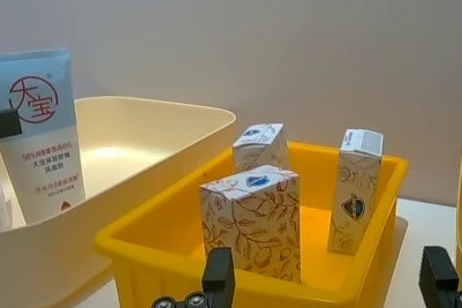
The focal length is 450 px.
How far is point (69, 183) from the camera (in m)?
0.407
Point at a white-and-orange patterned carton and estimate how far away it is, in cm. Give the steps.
Position in the image: (250, 205)
Edge pixels: (203, 225), (299, 223)
Size in pixels = √((299 − 203)² + (225 − 223)²) = 96 px
Real size ≈ 6.8 cm
Depth = focal length × real size ÷ size in pixels = 450 × 6.8 ÷ 96 = 31.9 cm
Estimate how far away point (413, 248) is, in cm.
43.5
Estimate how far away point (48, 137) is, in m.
0.380
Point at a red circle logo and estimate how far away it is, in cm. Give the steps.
Position in the image: (33, 96)
Edge pixels: (33, 76), (33, 122)
Size in pixels = 122 − 76 = 46 px
Real size ≈ 3.7 cm
Depth = focal length × real size ÷ size in pixels = 450 × 3.7 ÷ 46 = 36.2 cm
